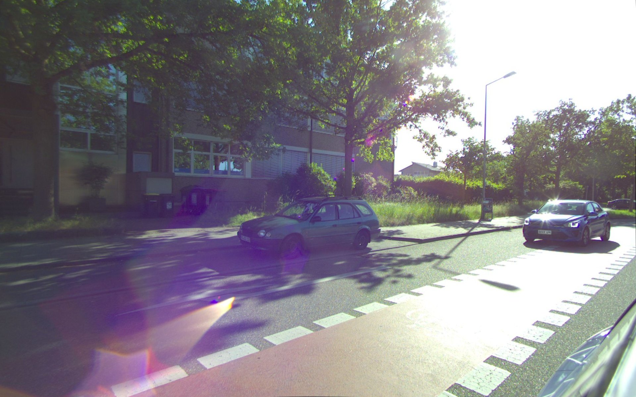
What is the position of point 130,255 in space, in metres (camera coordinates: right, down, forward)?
(-4.00, 1.28, 7.17)

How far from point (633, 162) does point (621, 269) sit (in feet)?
97.0

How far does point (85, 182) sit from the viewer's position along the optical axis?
1436 cm

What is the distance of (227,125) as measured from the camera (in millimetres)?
10766

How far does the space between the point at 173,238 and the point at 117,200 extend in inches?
392

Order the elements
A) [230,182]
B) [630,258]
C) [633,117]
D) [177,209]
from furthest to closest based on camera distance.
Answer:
1. [633,117]
2. [230,182]
3. [177,209]
4. [630,258]

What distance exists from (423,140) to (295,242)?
1370cm

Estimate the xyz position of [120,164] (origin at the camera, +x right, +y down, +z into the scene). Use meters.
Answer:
(-9.94, -1.49, 16.93)

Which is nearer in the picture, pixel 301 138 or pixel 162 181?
pixel 162 181

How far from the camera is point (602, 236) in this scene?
12.6m

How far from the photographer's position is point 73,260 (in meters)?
6.51

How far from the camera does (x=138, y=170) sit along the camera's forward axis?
59.9 feet

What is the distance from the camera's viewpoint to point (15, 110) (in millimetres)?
11860

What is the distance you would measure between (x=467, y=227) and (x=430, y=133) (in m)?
6.23

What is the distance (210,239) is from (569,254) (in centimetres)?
958

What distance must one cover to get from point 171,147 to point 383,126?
11881 mm

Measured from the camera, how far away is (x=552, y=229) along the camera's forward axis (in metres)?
10.7

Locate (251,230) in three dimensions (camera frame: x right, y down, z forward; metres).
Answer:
(-1.49, 0.81, 7.83)

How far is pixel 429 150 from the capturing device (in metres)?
19.1

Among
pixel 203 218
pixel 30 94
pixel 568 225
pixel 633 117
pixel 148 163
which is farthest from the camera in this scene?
pixel 633 117

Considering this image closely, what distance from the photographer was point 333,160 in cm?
2708

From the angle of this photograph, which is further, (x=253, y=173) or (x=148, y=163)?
(x=253, y=173)

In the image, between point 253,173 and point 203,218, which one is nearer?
point 203,218
